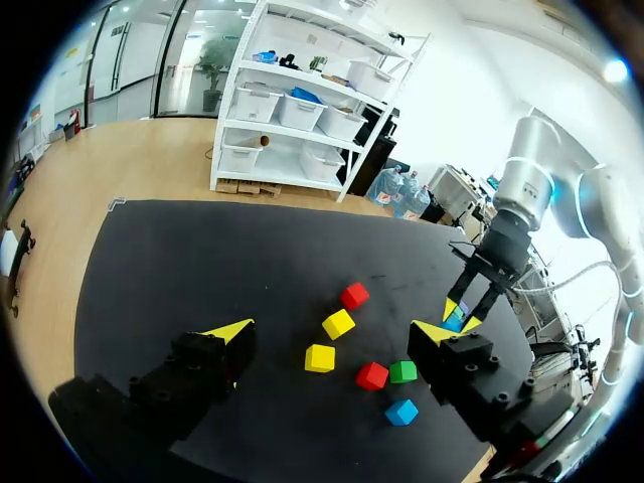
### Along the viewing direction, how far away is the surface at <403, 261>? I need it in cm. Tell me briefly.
The camera sees the surface at <403, 261> at a depth of 48.3 centimetres.

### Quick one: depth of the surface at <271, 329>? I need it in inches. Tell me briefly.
In camera coordinates, the surface at <271, 329> has a depth of 10.3 inches.

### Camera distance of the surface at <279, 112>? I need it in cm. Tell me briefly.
The z-distance from the camera to the surface at <279, 112> is 123.0 centimetres.

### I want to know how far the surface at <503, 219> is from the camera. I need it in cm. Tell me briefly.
The surface at <503, 219> is at a depth of 22.6 centimetres.

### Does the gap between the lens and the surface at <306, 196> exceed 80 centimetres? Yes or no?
yes

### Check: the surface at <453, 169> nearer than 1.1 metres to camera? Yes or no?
no

